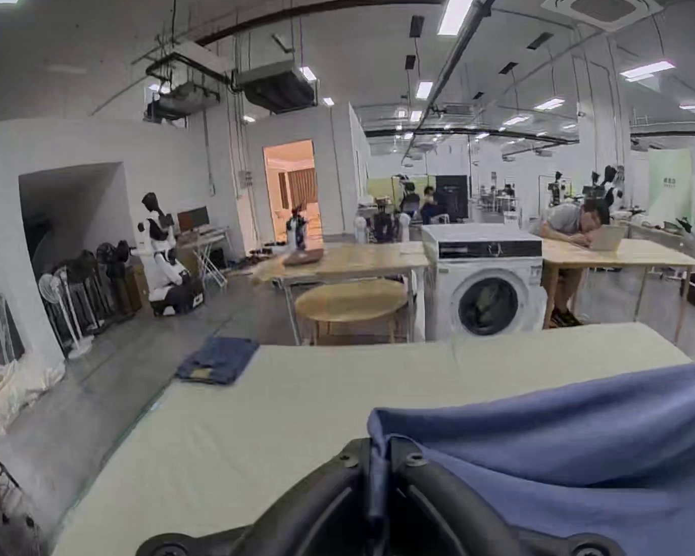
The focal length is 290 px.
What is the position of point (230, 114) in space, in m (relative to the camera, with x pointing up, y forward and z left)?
(3.426, 5.153, 2.469)

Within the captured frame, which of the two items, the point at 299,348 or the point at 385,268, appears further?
the point at 385,268

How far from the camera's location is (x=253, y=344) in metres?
1.077

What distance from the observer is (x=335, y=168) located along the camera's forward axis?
597.6 cm

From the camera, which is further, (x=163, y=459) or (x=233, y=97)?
(x=233, y=97)

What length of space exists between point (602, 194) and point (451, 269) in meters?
3.687

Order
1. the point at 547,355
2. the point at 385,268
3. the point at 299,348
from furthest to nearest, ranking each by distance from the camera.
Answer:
the point at 385,268, the point at 299,348, the point at 547,355

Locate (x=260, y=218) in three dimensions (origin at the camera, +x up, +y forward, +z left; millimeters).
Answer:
(1377, 6345, 1971)

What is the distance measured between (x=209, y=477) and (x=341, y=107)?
6.571 meters

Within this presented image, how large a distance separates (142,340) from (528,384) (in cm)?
350.7

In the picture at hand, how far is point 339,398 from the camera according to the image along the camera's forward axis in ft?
2.481

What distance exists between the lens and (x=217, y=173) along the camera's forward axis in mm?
5435

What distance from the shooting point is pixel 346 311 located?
1709mm

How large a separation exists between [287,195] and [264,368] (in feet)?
20.542

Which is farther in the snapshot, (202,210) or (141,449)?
(202,210)

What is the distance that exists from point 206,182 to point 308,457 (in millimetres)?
6212

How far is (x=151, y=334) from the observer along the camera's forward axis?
2804mm

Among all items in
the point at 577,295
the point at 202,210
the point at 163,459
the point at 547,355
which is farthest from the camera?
the point at 202,210

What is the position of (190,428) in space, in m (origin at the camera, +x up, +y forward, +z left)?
(-0.401, 0.654, 0.449)

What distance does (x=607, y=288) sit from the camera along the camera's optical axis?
254.6 cm

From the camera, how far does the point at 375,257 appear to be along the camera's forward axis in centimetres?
162.3

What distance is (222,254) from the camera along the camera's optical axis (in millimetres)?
5438

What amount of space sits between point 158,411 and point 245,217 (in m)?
5.694
